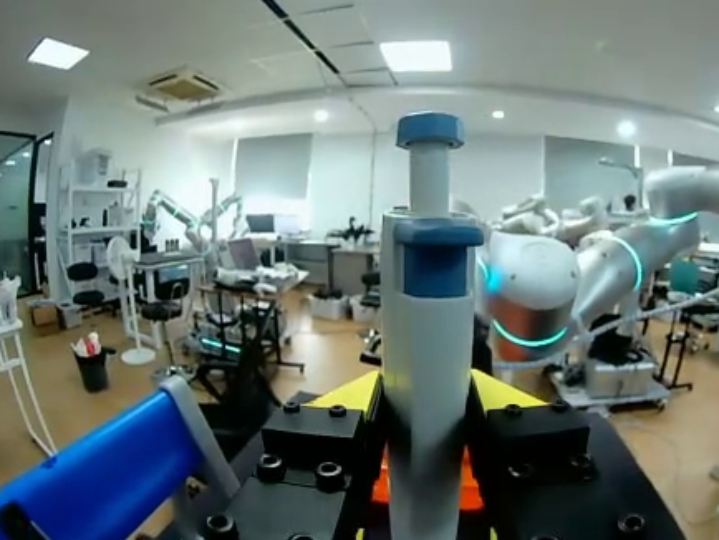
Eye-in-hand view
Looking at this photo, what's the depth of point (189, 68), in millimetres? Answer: ~2854 mm.
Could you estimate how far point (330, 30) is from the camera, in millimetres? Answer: ~2316 mm.
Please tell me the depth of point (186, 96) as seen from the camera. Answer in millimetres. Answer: ~3593 mm.
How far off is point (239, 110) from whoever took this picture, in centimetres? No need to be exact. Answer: ~401 cm.
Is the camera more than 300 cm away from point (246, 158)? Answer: Yes.
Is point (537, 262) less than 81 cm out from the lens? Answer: Yes.
